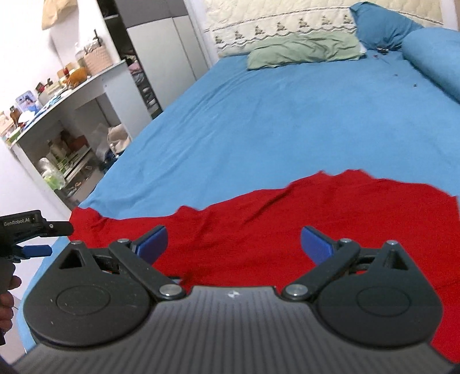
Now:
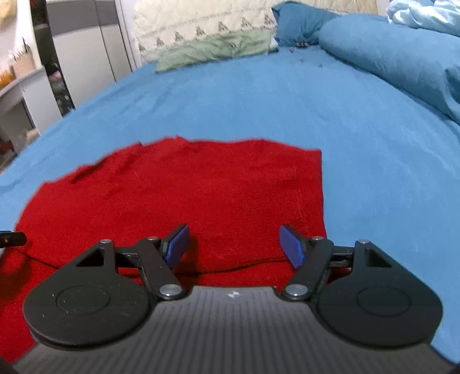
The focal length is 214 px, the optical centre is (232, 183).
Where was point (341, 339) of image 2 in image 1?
on the gripper
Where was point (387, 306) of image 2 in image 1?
on the gripper
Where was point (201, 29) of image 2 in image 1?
[282, 25]
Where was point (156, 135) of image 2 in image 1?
[327, 161]
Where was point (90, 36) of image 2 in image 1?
[165, 28]
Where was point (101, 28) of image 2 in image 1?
[174, 19]
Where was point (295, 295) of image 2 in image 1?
on the gripper
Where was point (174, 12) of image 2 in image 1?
[251, 6]
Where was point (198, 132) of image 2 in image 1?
[366, 164]
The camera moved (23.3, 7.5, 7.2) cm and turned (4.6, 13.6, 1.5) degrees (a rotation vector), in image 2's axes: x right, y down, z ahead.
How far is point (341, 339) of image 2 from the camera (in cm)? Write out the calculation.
Match in image 1: it moves with the camera, so can't triangulate
Depth ~ 3.6 cm
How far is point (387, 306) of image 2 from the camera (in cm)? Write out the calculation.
Match in image 1: it moves with the camera, so can't triangulate
Depth ~ 4.2 cm
